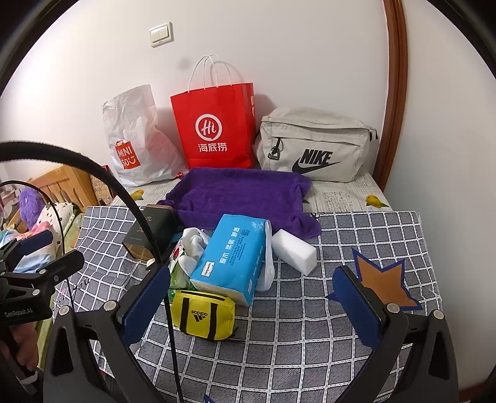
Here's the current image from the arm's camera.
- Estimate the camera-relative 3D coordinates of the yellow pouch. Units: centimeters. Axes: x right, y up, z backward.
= (-7.2, -15.7, -25.3)
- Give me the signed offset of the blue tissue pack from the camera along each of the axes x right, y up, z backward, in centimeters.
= (-3.8, -8.5, -27.8)
